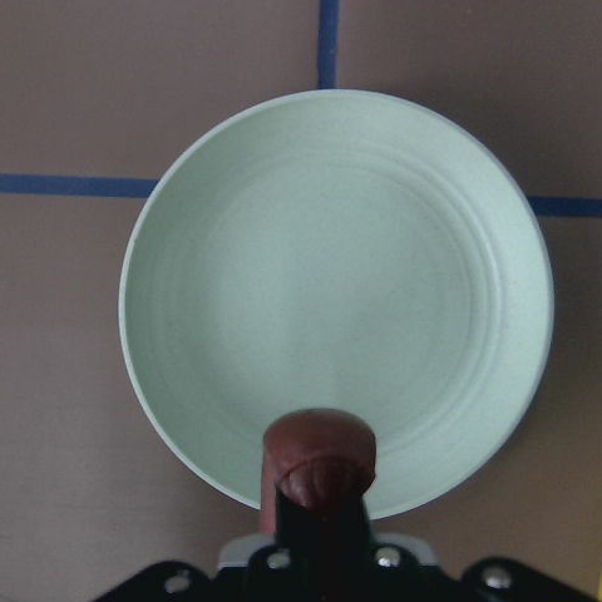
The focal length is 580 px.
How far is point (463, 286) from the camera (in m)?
0.287
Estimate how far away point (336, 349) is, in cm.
28.7
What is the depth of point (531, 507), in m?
0.292
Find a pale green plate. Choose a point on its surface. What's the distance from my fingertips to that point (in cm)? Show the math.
Where the fingertips would meet: pixel (315, 511), depth ~ 16.0 cm
Pale green plate: pixel (337, 251), depth ~ 28.7 cm
Ahead = object depth - fingertip depth = 28.7 - 16.0 = 12.7 cm
Right of the fingertips ~ 2.1 cm
Down from the fingertips ~ -8.2 cm
Distance = sqrt(ahead**2 + right**2 + down**2) = sqrt(12.7**2 + 2.1**2 + (-8.2)**2) = 15.3 cm
